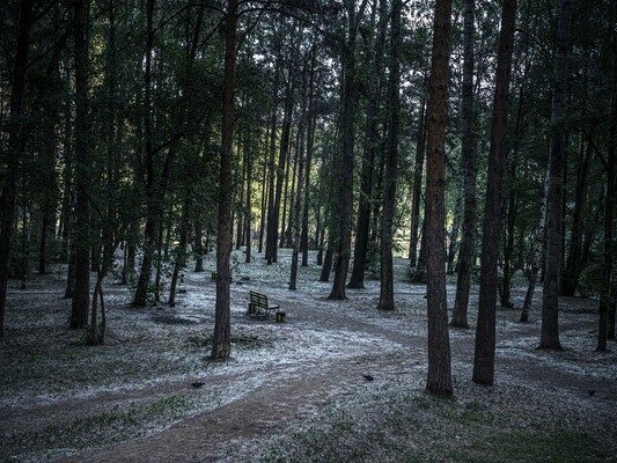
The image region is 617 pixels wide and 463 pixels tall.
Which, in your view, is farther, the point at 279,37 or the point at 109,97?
the point at 279,37

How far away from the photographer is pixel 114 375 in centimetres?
1007

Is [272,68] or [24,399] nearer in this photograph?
[24,399]

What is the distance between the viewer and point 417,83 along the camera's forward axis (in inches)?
981

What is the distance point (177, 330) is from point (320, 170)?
3218 centimetres

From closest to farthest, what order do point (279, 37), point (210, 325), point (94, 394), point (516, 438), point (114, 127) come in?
point (516, 438) < point (94, 394) < point (114, 127) < point (210, 325) < point (279, 37)

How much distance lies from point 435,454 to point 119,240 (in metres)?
9.34

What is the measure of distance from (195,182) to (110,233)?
9.43 ft

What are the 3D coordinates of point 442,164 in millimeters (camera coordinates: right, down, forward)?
(2719, -1349, 8729)

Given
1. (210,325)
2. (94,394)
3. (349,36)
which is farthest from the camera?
(349,36)

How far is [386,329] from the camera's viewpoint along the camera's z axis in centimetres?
1621

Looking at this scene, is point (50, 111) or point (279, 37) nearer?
point (50, 111)

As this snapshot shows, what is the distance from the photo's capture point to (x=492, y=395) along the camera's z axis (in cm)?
912

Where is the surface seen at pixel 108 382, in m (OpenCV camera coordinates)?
(-4.50, 3.40, 9.55)

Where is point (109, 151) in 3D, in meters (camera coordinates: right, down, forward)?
(-6.16, -2.49, 13.14)

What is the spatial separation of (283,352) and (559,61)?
41.8ft

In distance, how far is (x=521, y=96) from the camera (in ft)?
65.7

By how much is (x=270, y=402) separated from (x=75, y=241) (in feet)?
24.0

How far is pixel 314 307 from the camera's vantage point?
20.4 meters

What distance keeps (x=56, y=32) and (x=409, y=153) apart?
96.4ft

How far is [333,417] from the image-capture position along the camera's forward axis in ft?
24.8

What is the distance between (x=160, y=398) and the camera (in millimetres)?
8597

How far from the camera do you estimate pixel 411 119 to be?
94.8 feet
